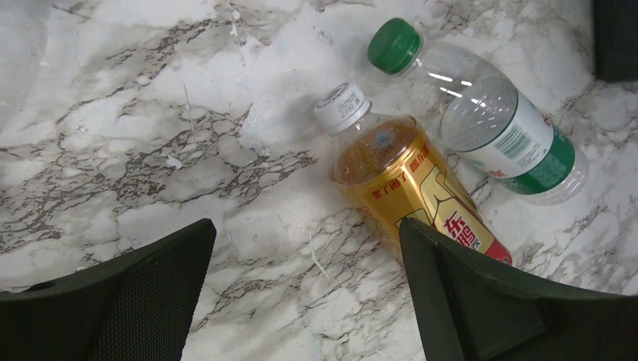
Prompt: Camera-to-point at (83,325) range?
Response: 2.6 inches.

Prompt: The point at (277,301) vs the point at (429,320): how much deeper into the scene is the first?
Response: 4.5 inches.

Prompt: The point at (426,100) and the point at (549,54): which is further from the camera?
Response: The point at (549,54).

